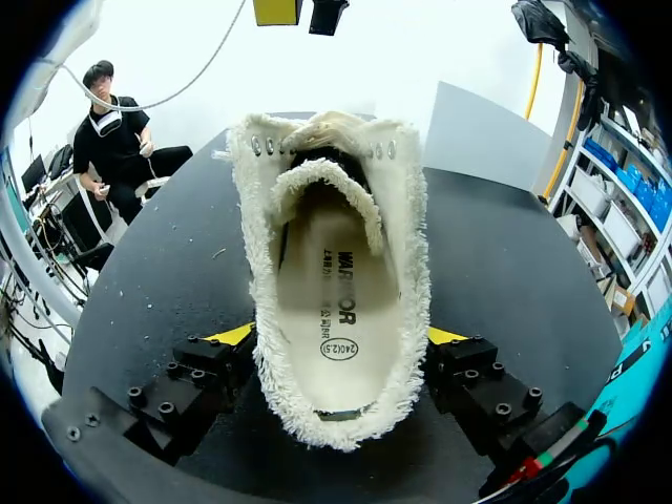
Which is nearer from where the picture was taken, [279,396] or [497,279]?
[279,396]

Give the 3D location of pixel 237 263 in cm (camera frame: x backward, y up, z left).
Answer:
(-15.4, -1.0, 7.4)

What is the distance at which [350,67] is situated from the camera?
777mm

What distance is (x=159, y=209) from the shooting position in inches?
7.77

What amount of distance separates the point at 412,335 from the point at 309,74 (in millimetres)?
1148

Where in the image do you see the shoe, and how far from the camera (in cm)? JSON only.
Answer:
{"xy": [336, 263], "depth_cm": 12.5}

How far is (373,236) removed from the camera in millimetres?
112

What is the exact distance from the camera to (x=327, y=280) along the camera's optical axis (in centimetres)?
11.9

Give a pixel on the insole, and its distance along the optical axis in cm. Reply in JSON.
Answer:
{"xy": [328, 305], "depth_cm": 11.0}

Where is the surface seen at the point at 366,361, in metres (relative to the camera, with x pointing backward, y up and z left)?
(-0.088, -0.049, -0.013)

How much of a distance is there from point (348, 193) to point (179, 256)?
151 mm

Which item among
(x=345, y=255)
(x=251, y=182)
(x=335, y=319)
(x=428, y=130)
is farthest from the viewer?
(x=428, y=130)

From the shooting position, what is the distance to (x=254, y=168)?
8.5 cm

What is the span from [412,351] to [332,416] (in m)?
0.04

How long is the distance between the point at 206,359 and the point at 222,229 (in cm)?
14.1

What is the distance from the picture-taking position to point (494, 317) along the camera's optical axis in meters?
0.13

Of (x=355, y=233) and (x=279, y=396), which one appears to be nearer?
(x=279, y=396)

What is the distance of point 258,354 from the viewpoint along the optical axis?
2.87 inches

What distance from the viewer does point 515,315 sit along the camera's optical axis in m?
0.13
